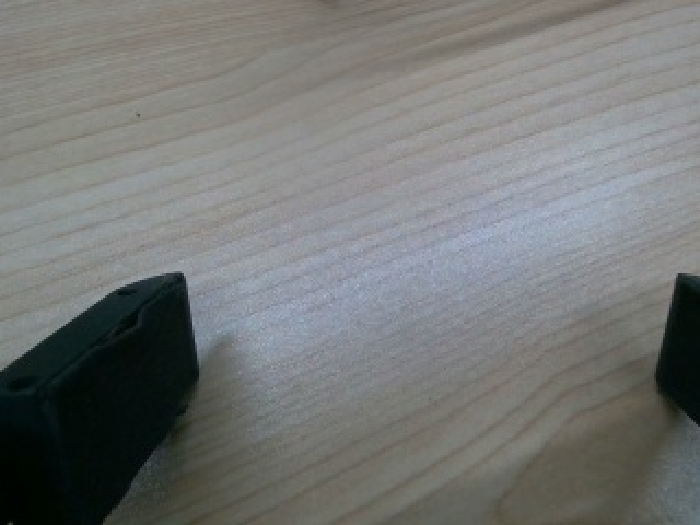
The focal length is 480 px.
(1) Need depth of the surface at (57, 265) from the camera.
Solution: ~0.113 meters
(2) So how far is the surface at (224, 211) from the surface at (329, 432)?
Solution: ~0.058 meters
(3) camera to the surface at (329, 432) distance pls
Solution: ~0.093 meters
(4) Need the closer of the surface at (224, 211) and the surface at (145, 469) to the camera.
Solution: the surface at (145, 469)
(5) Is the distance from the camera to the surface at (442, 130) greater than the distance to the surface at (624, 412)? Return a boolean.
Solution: true
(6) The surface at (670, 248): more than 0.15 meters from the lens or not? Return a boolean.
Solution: false
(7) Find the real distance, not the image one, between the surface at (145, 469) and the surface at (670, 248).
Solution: ~0.122 meters
